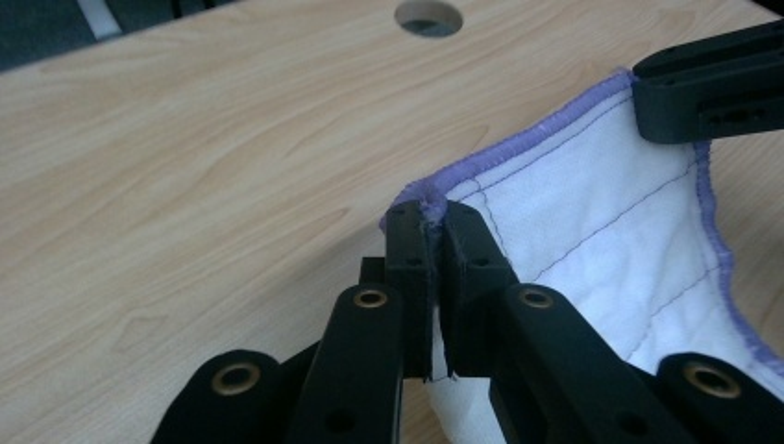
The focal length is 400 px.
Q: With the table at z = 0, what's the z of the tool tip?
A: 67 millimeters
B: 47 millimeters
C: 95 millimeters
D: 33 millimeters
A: A
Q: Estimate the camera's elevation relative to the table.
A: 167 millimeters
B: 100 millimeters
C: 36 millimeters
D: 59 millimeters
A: A
